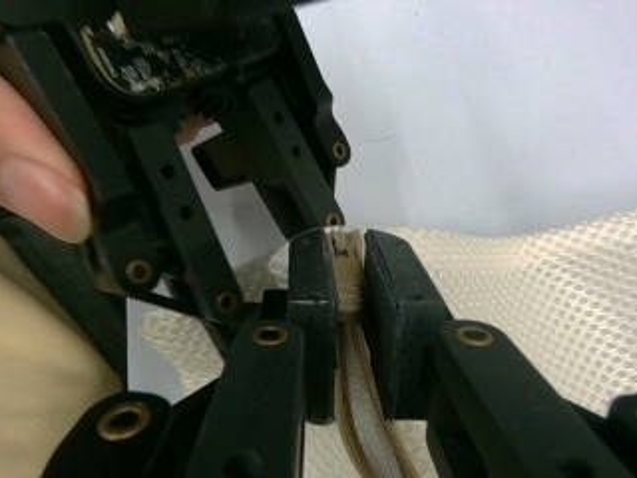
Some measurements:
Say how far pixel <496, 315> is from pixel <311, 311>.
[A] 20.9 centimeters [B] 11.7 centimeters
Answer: B
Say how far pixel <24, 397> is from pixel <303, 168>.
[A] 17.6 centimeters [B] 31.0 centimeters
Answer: A
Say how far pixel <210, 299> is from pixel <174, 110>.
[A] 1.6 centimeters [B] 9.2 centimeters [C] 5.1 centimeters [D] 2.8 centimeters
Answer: C
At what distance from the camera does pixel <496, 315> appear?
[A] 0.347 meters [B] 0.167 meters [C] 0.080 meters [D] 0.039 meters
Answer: B
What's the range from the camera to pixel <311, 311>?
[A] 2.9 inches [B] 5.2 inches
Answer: A
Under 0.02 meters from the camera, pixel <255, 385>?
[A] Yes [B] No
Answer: B
